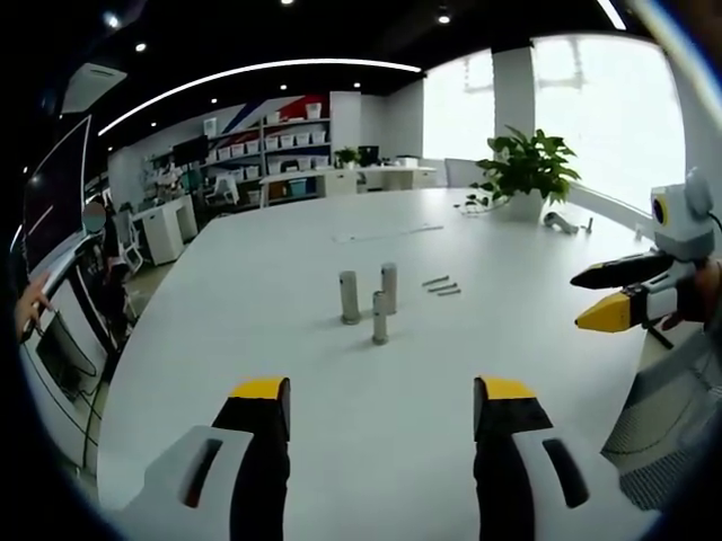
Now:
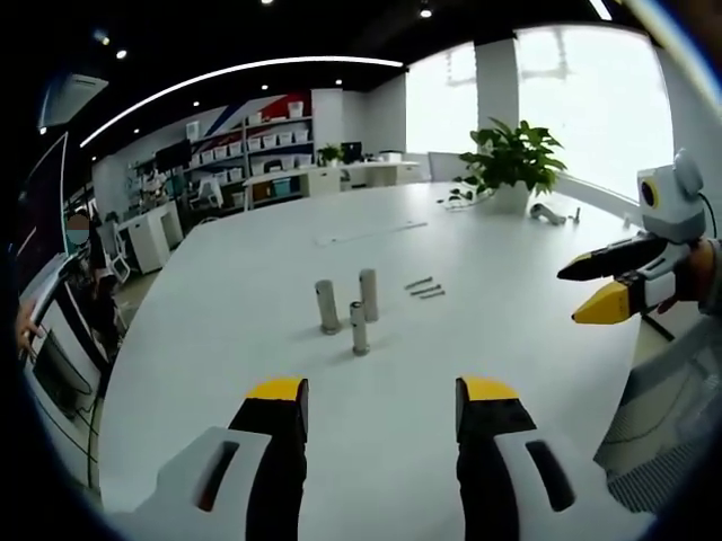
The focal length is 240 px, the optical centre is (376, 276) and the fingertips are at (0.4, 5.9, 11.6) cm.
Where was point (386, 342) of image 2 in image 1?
[404, 335]
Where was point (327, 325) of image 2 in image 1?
[348, 315]
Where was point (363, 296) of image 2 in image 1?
[385, 289]
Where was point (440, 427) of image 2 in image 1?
[455, 425]
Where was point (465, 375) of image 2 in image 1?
[483, 375]
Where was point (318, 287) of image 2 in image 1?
[342, 277]
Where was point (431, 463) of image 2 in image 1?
[446, 458]
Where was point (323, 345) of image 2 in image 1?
[342, 335]
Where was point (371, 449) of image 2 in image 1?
[386, 438]
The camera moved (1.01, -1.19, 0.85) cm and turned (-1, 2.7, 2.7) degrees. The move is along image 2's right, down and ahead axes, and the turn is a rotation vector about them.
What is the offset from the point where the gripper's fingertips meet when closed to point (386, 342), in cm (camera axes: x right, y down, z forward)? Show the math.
In image 1: (404, 335)
Lens distortion: small
Corrected for the turn = (404, 335) rotated by (1, -2.7, -2.7) degrees = (395, 329)
Parallax in y = 329 - 342 = -13 px
Pixels from centre = 329 - 276 = 53 px
Depth = (focal length * move down - pixels from centre * move ahead) / parallax = (240 * (-1.19) - 53 * 0.85) / (-13) = (-285.6 - 45.05) / (-13) = -330.65 / (-13) = 25.4 cm
Right of the camera ~ 1.1 cm
Down from the camera ~ 7.3 cm
From the fingertips = (right, down, depth) - fingertips = (1.1, 7.3, 25.4) - (0.4, 5.9, 11.6) = (0.7, 1.4, 13.8) cm
Is that point where the fingertips would close? no
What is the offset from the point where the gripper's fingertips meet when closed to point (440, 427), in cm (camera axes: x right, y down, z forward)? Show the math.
In image 1: (455, 425)
Lens distortion: too large to triangulate
Depth by eye ~ 16.8 cm
Right of the camera ~ 5.4 cm
Down from the camera ~ 12.8 cm
From the fingertips = (right, down, depth) - fingertips = (5.4, 12.8, 16.8) - (0.4, 5.9, 11.6) = (5.0, 6.9, 5.2) cm
Is that point where the fingertips would close? no
